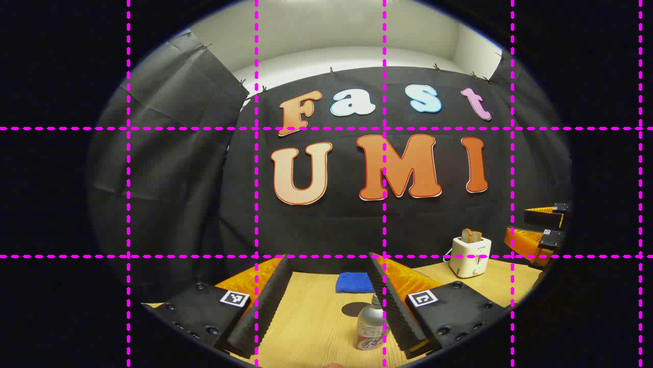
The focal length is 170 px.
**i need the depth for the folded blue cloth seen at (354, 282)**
approximately 19.7 inches

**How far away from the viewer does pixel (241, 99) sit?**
approximately 42.6 inches

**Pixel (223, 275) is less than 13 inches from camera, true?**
no

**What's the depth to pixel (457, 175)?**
approximately 22.7 inches

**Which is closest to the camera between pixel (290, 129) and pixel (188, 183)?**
pixel (188, 183)

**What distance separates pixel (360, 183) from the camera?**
approximately 26.1 inches

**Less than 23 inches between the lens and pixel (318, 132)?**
no

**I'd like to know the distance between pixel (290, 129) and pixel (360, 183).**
approximately 20.8 inches

